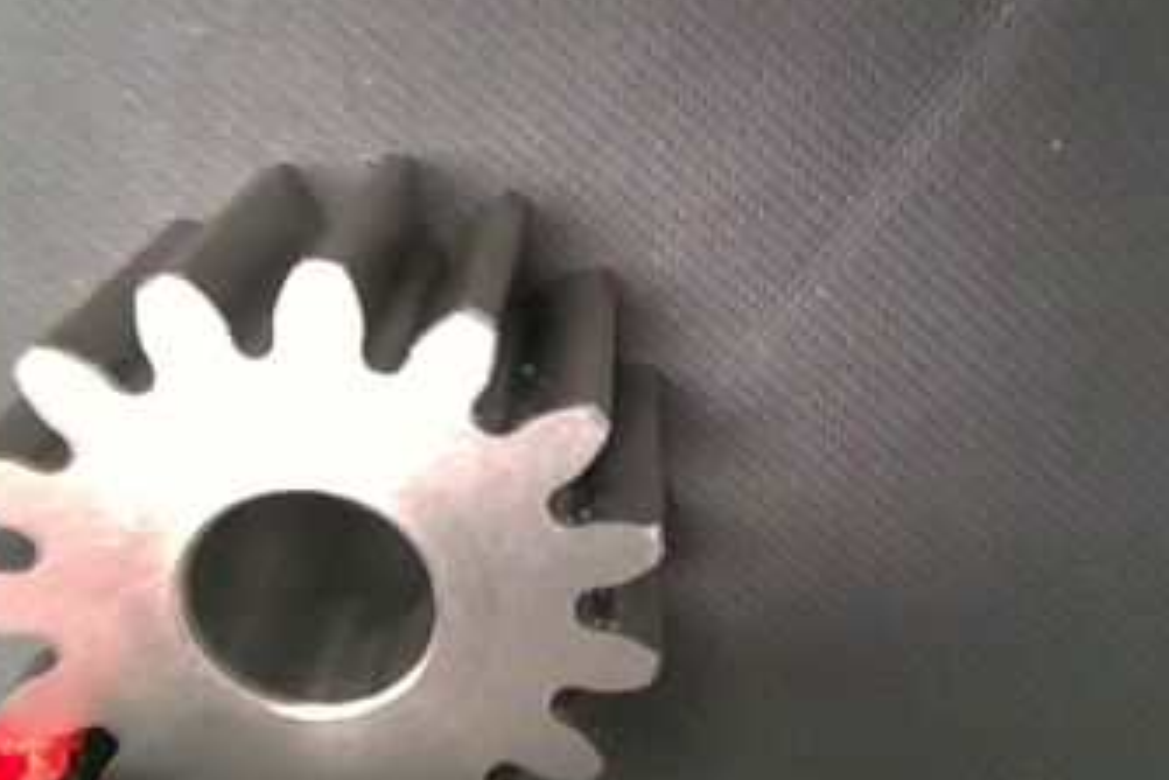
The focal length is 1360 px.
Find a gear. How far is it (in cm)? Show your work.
Location: (208, 582)
Opposite edges: (117, 732), (615, 302)
Apparent size = sqrt((615 - 117)^2 + (732 - 302)^2) = 658 px
Actual size: about 4.0 cm
Distance = focal length * actual size / apparent size = 1360 * 4.0 / 658 = 8.3 cm
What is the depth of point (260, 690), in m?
0.08
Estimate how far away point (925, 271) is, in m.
0.10
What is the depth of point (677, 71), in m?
0.09
